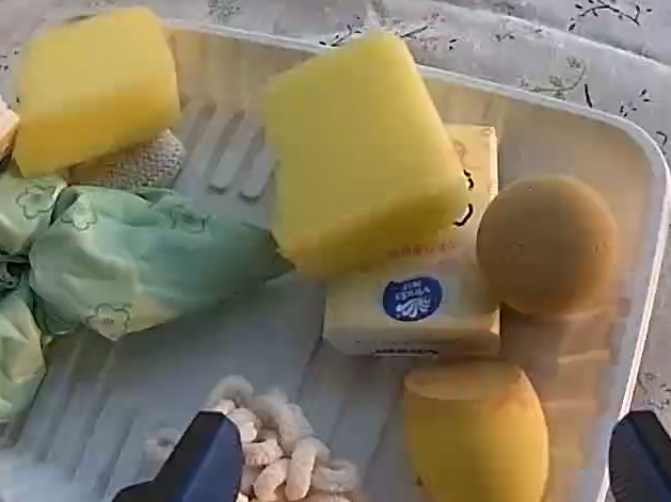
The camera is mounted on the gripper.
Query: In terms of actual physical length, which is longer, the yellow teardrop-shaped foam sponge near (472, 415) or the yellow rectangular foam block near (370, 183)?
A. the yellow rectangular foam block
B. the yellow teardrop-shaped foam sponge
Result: A. the yellow rectangular foam block
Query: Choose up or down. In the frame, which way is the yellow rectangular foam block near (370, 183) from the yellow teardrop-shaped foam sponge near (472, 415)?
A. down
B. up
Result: B. up
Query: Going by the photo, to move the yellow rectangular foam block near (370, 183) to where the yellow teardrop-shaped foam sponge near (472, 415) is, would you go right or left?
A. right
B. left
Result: A. right
